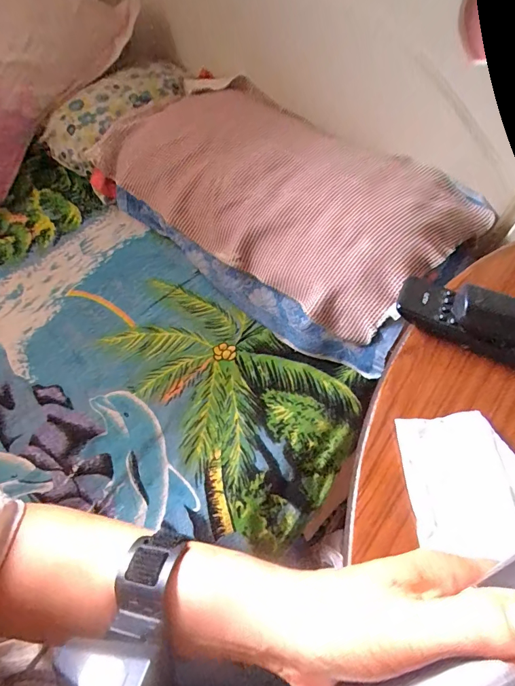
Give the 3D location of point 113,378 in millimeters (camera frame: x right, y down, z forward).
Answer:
(-242, 60, 656)

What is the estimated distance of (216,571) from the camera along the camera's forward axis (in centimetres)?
21.9

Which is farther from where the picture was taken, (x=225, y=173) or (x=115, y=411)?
(x=225, y=173)

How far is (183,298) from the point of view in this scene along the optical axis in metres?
0.73

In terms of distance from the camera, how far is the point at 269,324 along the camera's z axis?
2.282ft

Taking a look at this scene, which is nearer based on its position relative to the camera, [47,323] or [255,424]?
[255,424]

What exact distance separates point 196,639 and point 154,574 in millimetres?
41

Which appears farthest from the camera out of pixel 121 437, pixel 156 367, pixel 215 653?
pixel 156 367

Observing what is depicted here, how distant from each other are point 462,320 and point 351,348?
0.921ft

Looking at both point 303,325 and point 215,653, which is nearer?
point 215,653

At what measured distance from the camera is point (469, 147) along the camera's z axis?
107.7cm

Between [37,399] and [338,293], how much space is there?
1.674ft

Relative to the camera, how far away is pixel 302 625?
18.3 cm

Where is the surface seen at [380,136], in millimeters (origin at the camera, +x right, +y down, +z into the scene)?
(519, -873, 1654)

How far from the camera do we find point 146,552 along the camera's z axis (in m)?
0.23

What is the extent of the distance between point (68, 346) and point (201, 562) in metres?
0.55

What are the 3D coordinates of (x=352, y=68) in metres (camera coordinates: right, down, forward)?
(0.329, -0.946, 1.348)

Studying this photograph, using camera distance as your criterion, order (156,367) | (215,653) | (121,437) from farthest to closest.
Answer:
(156,367)
(121,437)
(215,653)

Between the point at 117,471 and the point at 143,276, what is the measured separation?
14.17 inches

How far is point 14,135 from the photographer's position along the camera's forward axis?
85.7cm

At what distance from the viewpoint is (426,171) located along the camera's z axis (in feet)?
2.22

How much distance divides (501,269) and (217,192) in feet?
1.53

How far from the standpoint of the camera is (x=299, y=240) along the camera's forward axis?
64.3 centimetres
